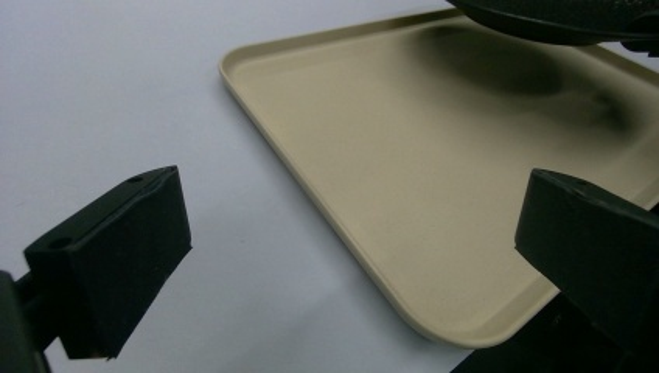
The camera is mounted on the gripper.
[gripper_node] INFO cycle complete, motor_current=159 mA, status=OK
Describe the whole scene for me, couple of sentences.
A shallow beige tray with rounded corners and a raised rim sits at an angle on a pale, bluish-white surface. Two black gripper fingers come in from the left and right edges. At the top right, a dark object with a curved edge is partly in view over the tray and there's a soft shadow beneath it.
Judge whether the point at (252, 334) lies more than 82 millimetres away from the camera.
yes
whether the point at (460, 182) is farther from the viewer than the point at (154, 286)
yes
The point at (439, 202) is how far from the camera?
roughly 205 millimetres
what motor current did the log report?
159 mA
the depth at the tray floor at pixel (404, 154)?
roughly 230 millimetres
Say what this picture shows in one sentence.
A wrist-camera view of a beige tray on a pale surface, with two dark gripper fingers at the sides and a dark object hanging over the tray's far end.
